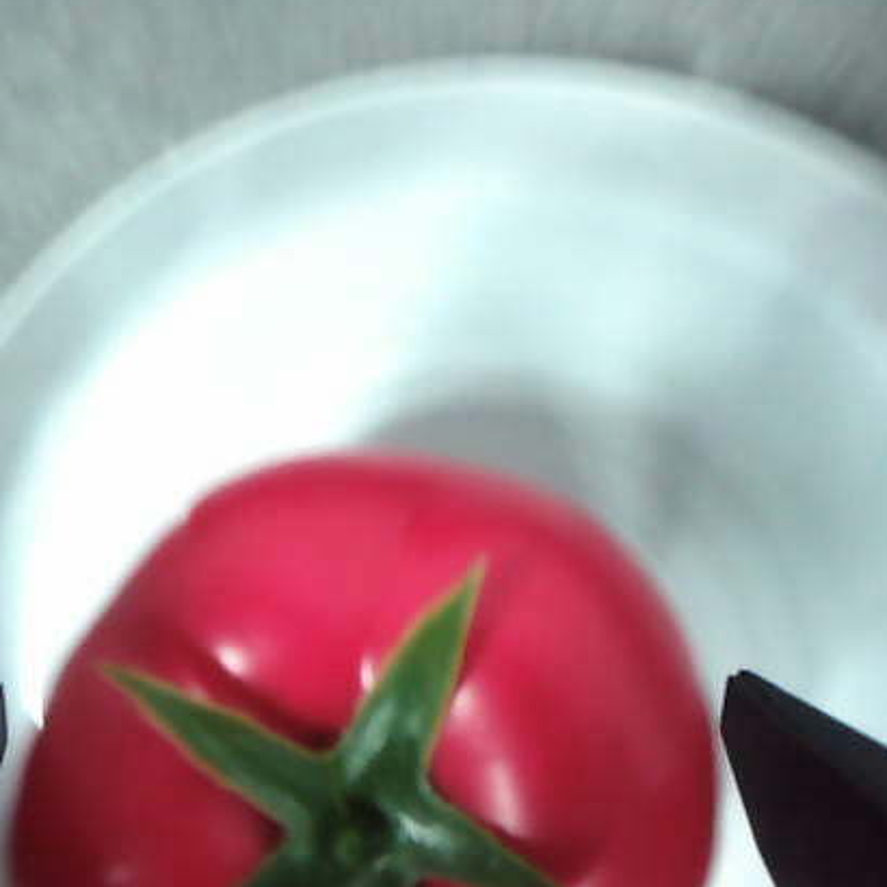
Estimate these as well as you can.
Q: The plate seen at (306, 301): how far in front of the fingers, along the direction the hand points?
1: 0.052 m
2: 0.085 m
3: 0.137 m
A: 1
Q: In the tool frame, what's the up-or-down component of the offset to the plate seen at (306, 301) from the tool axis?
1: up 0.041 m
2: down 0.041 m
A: 1
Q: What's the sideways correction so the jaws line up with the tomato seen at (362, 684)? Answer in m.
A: left 0.001 m
